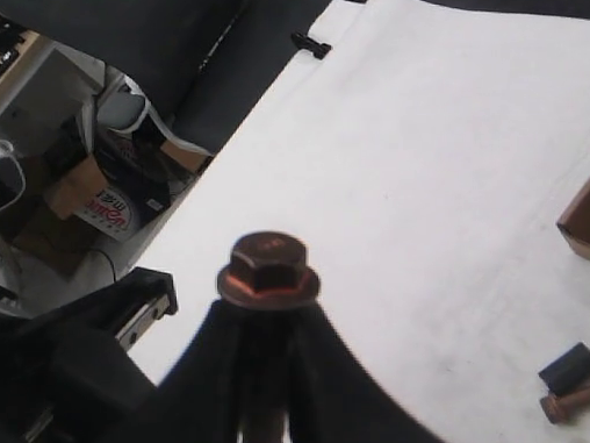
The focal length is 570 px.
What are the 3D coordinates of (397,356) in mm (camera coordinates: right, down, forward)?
(78, 102, 446)

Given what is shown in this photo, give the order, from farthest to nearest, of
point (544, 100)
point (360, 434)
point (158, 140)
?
point (158, 140)
point (544, 100)
point (360, 434)

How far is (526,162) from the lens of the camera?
1.514 ft

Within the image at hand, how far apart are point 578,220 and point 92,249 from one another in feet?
6.86

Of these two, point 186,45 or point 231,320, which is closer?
point 231,320

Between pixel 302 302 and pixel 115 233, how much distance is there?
82.30 inches

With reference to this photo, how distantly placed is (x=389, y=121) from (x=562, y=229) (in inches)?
9.19

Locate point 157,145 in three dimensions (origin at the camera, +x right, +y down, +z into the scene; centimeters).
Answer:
(-50.4, -27.6, 204.9)

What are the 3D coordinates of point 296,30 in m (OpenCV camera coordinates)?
(0.005, -0.456, 1.339)

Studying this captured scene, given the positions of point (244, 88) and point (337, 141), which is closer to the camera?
point (337, 141)

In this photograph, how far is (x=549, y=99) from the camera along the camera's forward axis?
478mm

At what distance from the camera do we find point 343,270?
0.52 m

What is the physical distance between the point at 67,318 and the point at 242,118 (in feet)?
3.74

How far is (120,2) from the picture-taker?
1.35 metres

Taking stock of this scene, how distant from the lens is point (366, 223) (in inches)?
20.72

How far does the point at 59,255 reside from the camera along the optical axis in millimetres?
2125

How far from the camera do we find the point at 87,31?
4.320ft

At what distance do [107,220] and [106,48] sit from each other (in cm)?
83.7

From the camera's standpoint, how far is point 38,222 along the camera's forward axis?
203.2cm

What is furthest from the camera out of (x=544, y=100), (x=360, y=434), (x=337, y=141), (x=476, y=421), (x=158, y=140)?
(x=158, y=140)

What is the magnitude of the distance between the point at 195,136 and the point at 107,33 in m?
0.33

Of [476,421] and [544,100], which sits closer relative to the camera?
[476,421]

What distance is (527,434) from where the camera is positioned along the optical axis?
371mm
